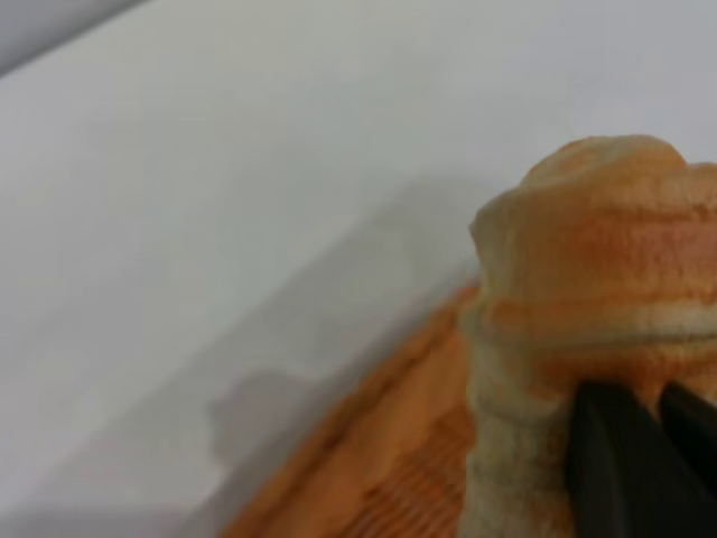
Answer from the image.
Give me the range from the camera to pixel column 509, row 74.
Approximately 472 millimeters.
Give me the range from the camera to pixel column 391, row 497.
Approximately 327 millimeters.
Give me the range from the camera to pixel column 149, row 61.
Approximately 390 millimeters.
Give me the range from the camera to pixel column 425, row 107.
Approximately 438 millimeters.
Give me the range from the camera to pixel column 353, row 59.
Approximately 435 millimeters.
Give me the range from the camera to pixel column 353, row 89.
Approximately 426 millimeters.
